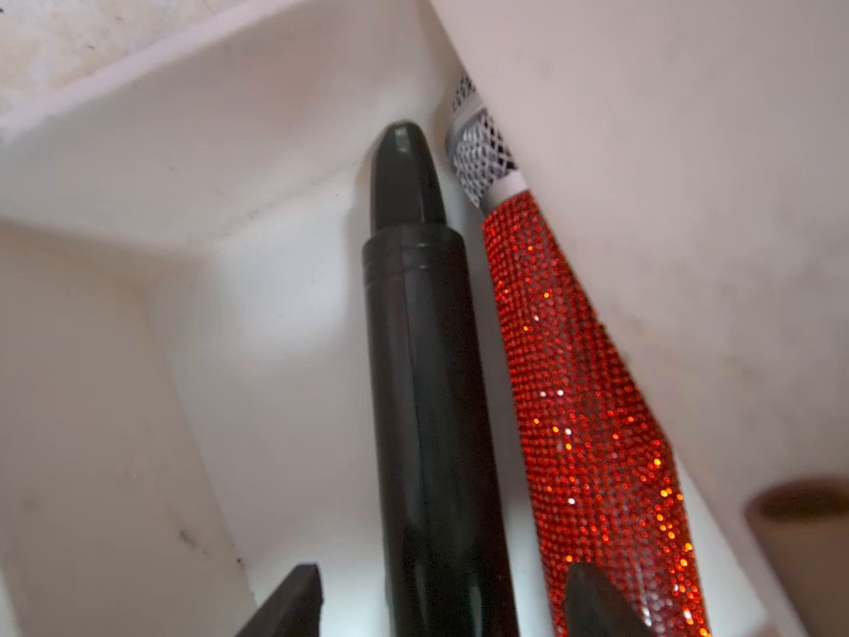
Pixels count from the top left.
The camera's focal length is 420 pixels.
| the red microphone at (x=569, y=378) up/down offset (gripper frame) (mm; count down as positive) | -35 |
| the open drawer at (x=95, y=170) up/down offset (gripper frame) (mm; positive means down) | -78 |
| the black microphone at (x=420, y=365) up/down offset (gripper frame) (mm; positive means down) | -34 |
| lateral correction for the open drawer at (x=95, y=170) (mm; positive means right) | -79 |
